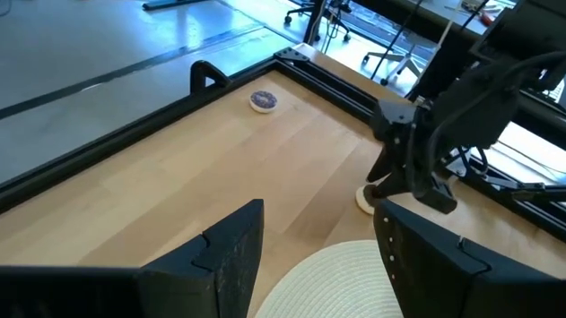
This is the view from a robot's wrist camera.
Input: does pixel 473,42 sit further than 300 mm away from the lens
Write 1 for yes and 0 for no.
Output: 1
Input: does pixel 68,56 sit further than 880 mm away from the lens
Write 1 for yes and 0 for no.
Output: 1
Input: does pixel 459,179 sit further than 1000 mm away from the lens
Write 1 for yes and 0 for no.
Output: 0
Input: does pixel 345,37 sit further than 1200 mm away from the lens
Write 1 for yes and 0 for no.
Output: 1
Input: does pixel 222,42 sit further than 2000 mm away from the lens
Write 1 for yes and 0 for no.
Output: 1
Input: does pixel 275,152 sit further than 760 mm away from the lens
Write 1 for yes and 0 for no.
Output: 0
